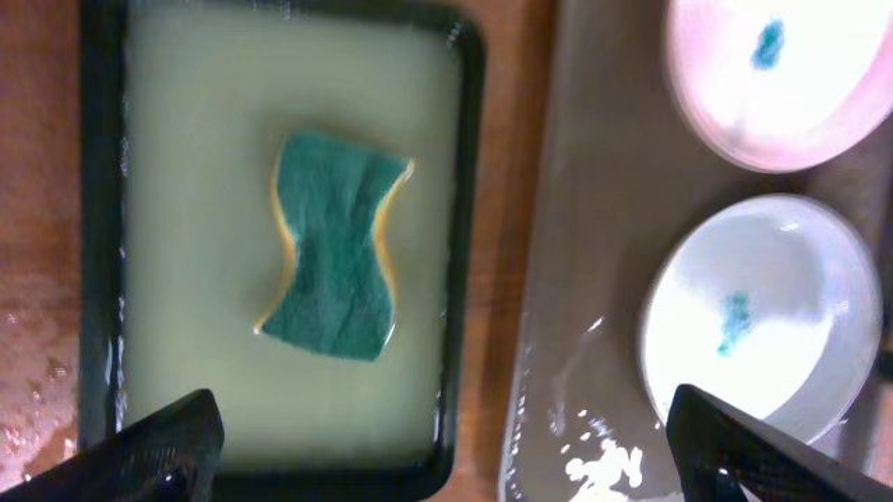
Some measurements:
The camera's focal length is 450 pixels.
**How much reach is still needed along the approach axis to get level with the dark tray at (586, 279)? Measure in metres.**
0.196 metres

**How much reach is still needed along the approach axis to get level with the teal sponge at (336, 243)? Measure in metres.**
0.152 metres

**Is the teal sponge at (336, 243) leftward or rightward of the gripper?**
Left

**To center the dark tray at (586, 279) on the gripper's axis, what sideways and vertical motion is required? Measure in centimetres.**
Right by 9.2 centimetres, down by 7.9 centimetres

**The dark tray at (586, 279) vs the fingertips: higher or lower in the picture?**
Higher

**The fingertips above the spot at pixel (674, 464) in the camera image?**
Yes

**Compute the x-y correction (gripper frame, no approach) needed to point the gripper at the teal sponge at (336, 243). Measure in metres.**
Left by 0.061 metres, down by 0.032 metres

